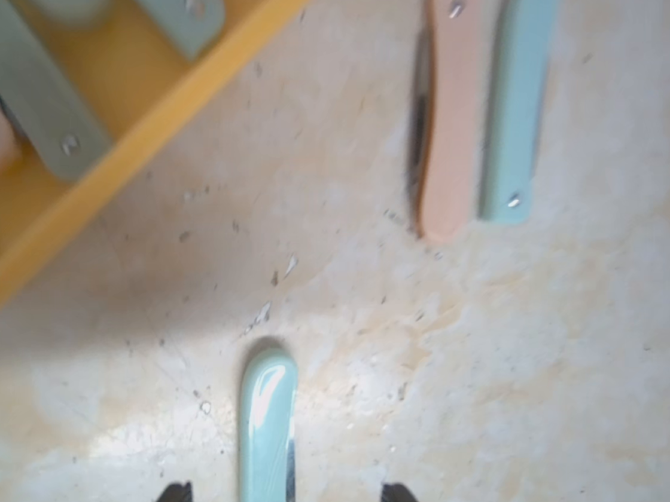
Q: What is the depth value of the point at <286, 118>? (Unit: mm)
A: 154 mm.
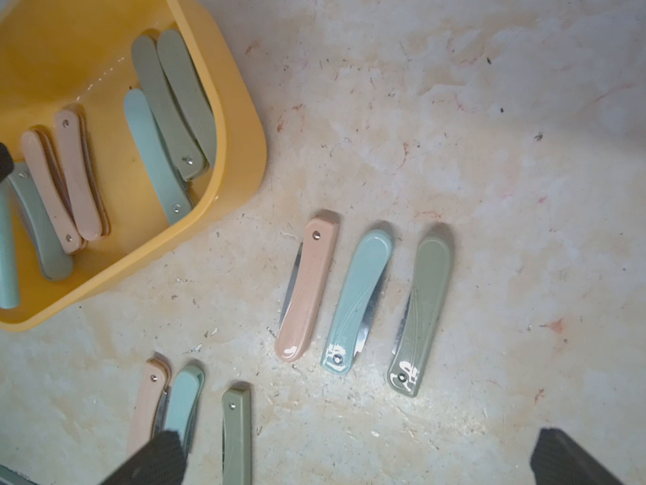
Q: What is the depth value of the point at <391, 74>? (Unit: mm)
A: 218 mm.
